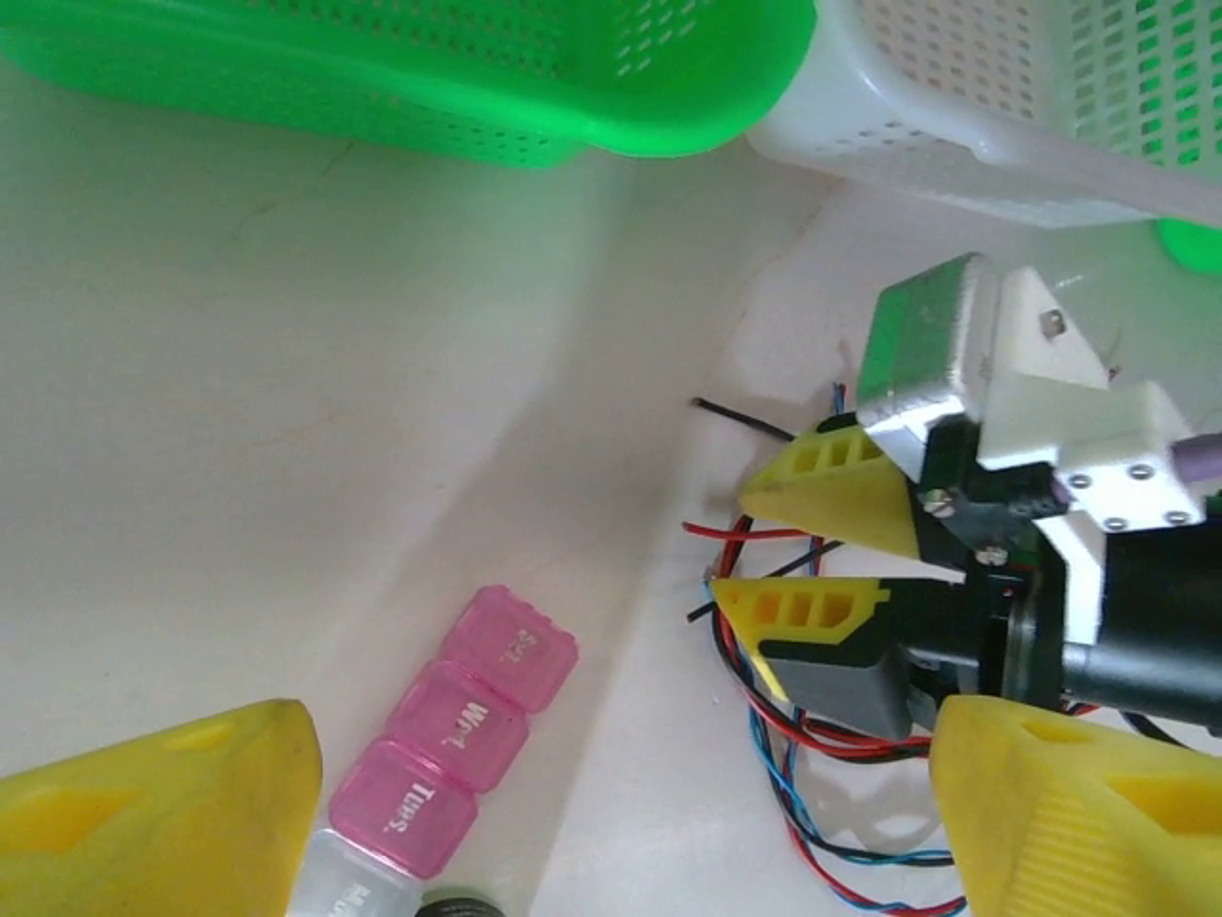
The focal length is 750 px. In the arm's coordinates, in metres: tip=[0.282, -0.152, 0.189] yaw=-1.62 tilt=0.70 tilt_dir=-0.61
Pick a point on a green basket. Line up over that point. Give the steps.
Green basket: pixel (493, 81)
Going straight down, the gripper lands at: (409, 625)
Gap right in the image ≈ 0.000 m
Gap up in the image ≈ 0.132 m
Image right, in the arm's axes = (cos(yaw), sin(yaw)) = (cos(-1.62), sin(-1.62)) = (-0.049, -0.999)
Image up, in the arm's axes = (-sin(yaw), cos(yaw)) = (0.999, -0.049)
Move = gap right * image right + gap up * image up = 0.000 * (-0.049, -0.999) + 0.132 * (0.999, -0.049) = (0.132, -0.006) m
Target = tip + move = (0.282, -0.152) + (0.132, -0.006) = (0.414, -0.158) m
Length of the move = sqrt(0.132^2 + (-0.006)^2) = 0.132 m
Lined up already (within 0.02 m)? 0.132 >= 0.02, so no
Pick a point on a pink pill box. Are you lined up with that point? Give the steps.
Pink pill box: pixel (451, 717)
Going straight down, the gripper lands at: (409, 625)
Gap right in the image ≈ 0.010 m
Gap up in the image ≈ -0.027 m
Image right, in the arm's axes = (cos(yaw), sin(yaw)) = (cos(-1.62), sin(-1.62)) = (-0.049, -0.999)
Image up, in the arm's axes = (-sin(yaw), cos(yaw)) = (0.999, -0.049)
Move = gap right * image right + gap up * image up = 0.010 * (-0.049, -0.999) + (-0.027) * (0.999, -0.049) = (-0.027, -0.009) m
Target = tip + move = (0.282, -0.152) + (-0.027, -0.009) = (0.255, -0.161) m
Length of the move = sqrt((-0.027)^2 + (-0.009)^2) = 0.028 m
Lined up (within 0.02 m)? 0.028 >= 0.02, so no
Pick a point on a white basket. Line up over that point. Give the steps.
White basket: pixel (1012, 142)
Going straight down, the gripper lands at: (409, 625)
Gap right in the image ≈ 0.162 m
Gap up in the image ≈ 0.149 m
Image right, in the arm's axes = (cos(yaw), sin(yaw)) = (cos(-1.62), sin(-1.62)) = (-0.049, -0.999)
Image up, in the arm's axes = (-sin(yaw), cos(yaw)) = (0.999, -0.049)
Move = gap right * image right + gap up * image up = 0.162 * (-0.049, -0.999) + 0.149 * (0.999, -0.049) = (0.141, -0.169) m
Target = tip + move = (0.282, -0.152) + (0.141, -0.169) = (0.423, -0.321) m
Length of the move = sqrt(0.141^2 + (-0.169)^2) = 0.220 m
Lined up already (within 0.02 m)? 0.220 >= 0.02, so no
